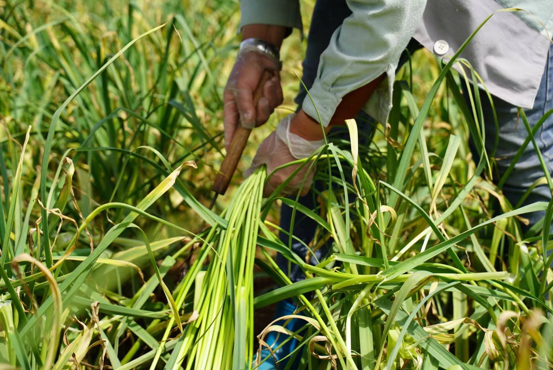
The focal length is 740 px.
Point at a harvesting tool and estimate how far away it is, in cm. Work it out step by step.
Location: (236, 147)
Opposite edges: (210, 209), (269, 70)
Size in the image = sqrt((269 - 210)**2 + (209 - 70)**2) = 151 px
Actual size ~ 21.7 cm
Depth = focal length * actual size / size in the image = 740 * 21.7 / 151 = 106.3 cm
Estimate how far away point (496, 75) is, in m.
0.97
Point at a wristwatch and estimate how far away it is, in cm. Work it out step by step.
Location: (260, 47)
Opposite edges: (240, 42), (280, 54)
Size in the image = sqrt((280 - 240)**2 + (54 - 42)**2) = 42 px
Actual size ~ 6.2 cm
Depth = focal length * actual size / size in the image = 740 * 6.2 / 42 = 109.2 cm
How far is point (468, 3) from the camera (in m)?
0.94
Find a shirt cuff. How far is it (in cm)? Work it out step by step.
Location: (332, 101)
Opposite edges: (301, 106), (391, 95)
Size in the image = sqrt((391 - 301)**2 + (106 - 95)**2) = 91 px
Actual size ~ 11.9 cm
Depth = focal length * actual size / size in the image = 740 * 11.9 / 91 = 96.8 cm
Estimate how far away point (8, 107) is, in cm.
133.7
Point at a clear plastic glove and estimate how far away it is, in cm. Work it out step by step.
Location: (245, 92)
Opposite edges: (227, 148), (261, 53)
Size in the image = sqrt((261 - 227)**2 + (148 - 53)**2) = 101 px
Actual size ~ 15.1 cm
Depth = focal length * actual size / size in the image = 740 * 15.1 / 101 = 110.6 cm
